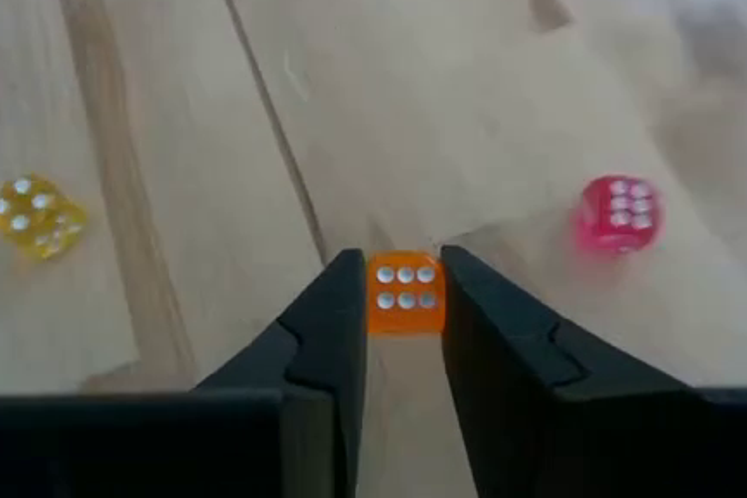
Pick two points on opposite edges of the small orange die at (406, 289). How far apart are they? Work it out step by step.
Real span ≈ 1.5 cm
Opposite edges: (406, 252), (406, 335)
Span in pixels = 335 - 252 = 83 px
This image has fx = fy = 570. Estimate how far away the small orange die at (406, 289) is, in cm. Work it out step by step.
Depth = focal length · real span / span in pixels = 570 · 1.5 / 83 = 10.3 cm
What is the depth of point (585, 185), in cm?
13.6
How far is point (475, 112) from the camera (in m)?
0.144
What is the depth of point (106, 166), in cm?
13.8
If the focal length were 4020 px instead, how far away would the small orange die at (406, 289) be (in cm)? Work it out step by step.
Depth = focal length · real span / span in pixels = 4020 · 1.5 / 83 = 72.7 cm
